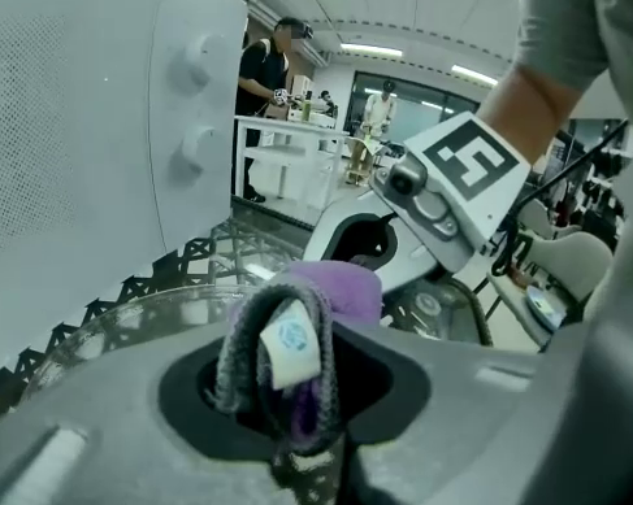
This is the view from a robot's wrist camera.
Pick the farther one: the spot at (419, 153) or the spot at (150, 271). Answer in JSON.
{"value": "spot at (150, 271)"}
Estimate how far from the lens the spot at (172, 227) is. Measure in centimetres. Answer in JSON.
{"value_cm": 15.4}
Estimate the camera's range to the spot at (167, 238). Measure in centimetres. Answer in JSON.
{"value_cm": 15.2}
